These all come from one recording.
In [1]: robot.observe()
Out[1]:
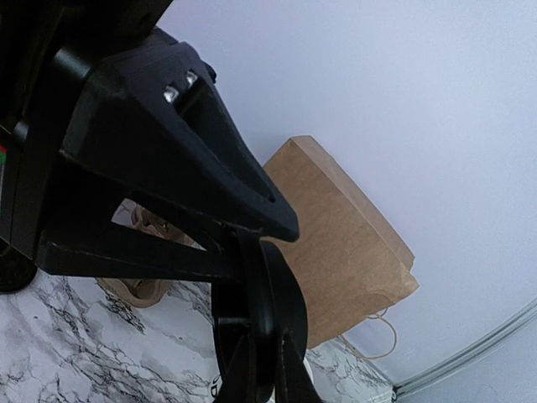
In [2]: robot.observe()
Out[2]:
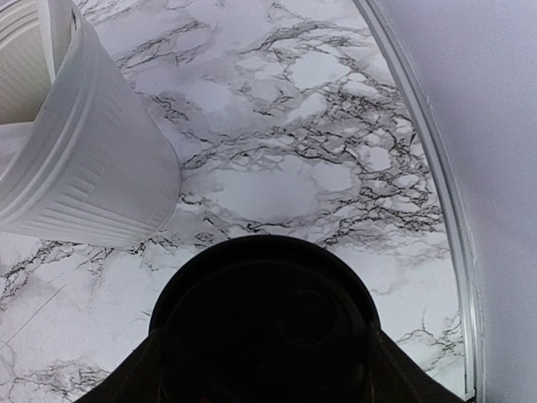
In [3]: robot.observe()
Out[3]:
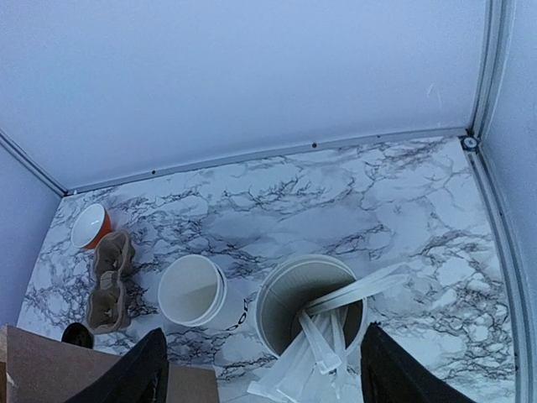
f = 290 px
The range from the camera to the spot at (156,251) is 54.3 centimetres.
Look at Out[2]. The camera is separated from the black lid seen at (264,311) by 9.0 centimetres.
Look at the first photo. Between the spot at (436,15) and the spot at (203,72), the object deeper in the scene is the spot at (436,15).
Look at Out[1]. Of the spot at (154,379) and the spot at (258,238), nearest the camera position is the spot at (258,238).
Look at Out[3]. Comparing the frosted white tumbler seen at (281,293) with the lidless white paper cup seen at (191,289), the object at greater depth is the lidless white paper cup.
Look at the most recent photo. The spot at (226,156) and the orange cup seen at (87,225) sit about 38.5 centimetres from each other.
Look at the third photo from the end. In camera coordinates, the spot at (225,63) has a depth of 56.2 centimetres.
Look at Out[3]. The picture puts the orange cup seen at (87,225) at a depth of 62.0 centimetres.
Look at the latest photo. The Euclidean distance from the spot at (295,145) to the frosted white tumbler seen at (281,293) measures 35.4 centimetres.
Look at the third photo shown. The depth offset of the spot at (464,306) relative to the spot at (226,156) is -32.4 centimetres.
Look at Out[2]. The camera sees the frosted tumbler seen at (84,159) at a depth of 9.3 centimetres.
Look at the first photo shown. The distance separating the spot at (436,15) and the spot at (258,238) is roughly 56.2 centimetres.
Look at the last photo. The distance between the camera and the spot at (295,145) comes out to 58.0 centimetres.
